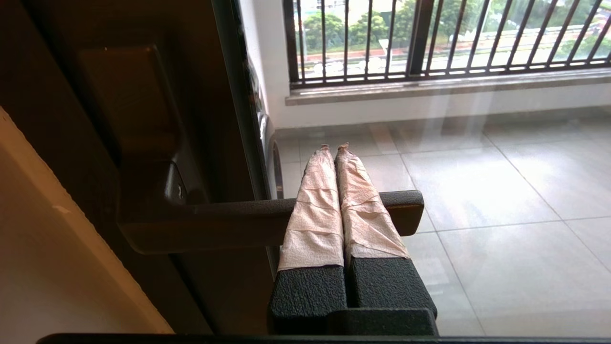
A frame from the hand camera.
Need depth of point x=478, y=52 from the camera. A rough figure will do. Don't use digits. one hundred eighty-five centimetres
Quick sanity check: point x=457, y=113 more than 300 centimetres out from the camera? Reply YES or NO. NO
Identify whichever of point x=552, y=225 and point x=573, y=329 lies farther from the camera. point x=552, y=225
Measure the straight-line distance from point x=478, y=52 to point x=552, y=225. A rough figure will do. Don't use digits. one hundred seven centimetres
